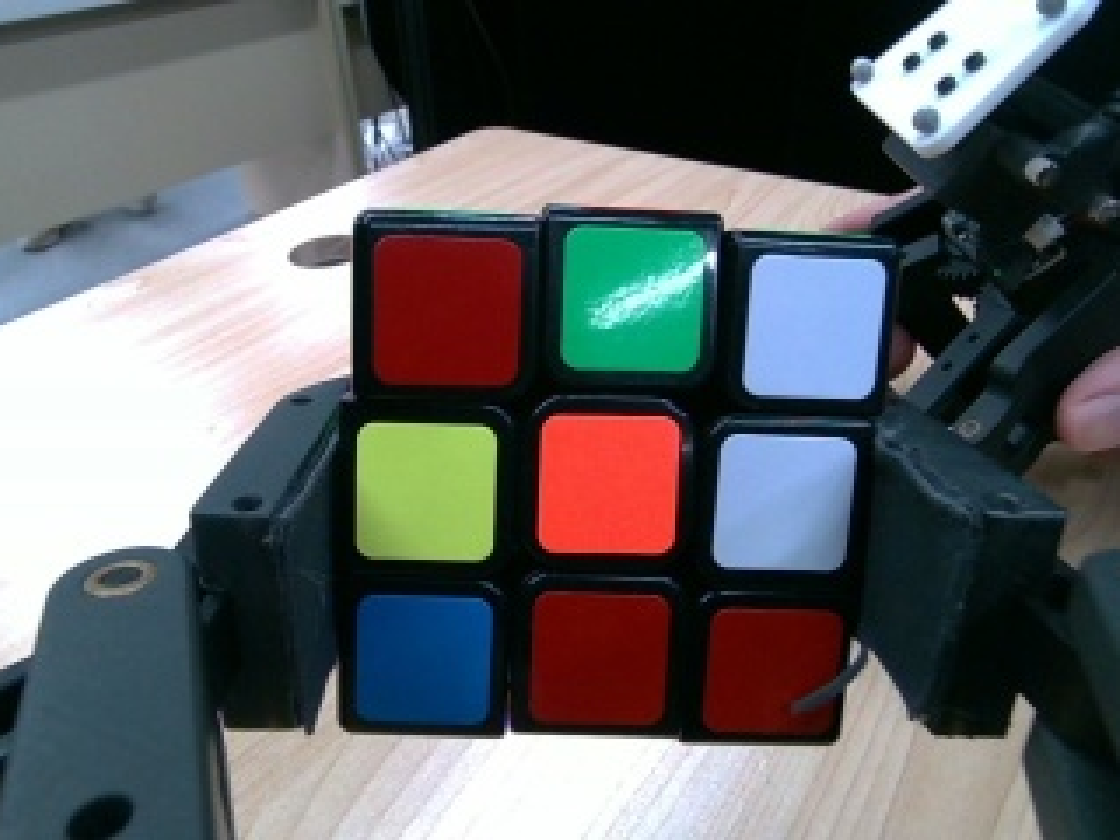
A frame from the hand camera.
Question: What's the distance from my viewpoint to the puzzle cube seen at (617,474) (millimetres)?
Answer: 85 millimetres

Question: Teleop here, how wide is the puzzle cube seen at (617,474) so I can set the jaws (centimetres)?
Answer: 5.9 centimetres

